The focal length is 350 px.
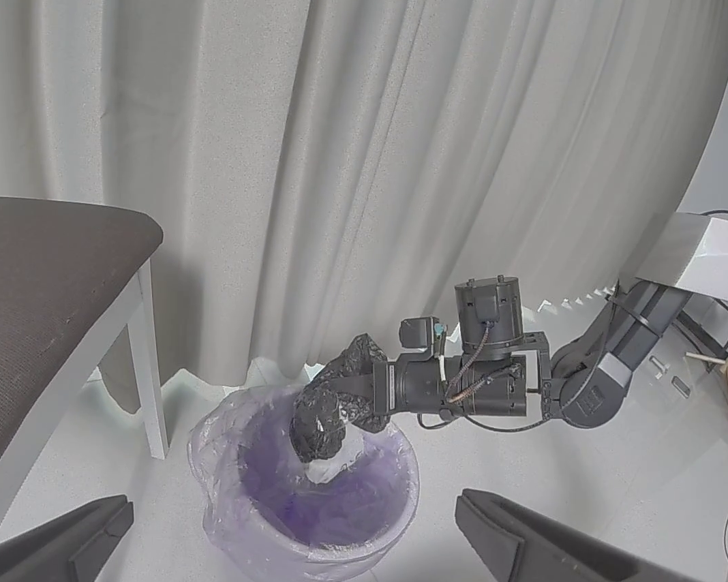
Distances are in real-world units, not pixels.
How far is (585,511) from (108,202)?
112.1cm

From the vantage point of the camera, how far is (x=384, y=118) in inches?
20.68

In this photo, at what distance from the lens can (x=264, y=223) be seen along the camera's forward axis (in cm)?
51.0

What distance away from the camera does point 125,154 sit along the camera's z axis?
34.5cm

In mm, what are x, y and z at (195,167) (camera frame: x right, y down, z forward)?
(-236, -186, 466)

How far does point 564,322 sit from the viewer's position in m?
1.487

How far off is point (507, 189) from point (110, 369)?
947mm

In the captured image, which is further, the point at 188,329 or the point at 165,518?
the point at 188,329

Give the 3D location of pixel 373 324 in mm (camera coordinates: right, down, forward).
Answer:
(23, 80, 874)

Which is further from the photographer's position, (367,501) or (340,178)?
(340,178)

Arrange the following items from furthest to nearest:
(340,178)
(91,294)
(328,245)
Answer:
1. (328,245)
2. (340,178)
3. (91,294)

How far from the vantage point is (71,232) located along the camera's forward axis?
243 millimetres

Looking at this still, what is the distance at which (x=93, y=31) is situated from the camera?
0.244 m

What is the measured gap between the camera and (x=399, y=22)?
0.444m

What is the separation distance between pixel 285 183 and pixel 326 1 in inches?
11.26

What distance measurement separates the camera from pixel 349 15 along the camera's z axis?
44.1 cm

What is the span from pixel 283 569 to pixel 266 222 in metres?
0.454

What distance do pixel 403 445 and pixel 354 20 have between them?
0.587 meters

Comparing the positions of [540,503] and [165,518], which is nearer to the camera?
[165,518]

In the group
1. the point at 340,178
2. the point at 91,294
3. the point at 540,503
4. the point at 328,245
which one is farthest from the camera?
the point at 540,503

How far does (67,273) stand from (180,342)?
453 millimetres

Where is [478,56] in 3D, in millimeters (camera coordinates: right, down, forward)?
(219, -419, 582)

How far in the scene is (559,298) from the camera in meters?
1.509
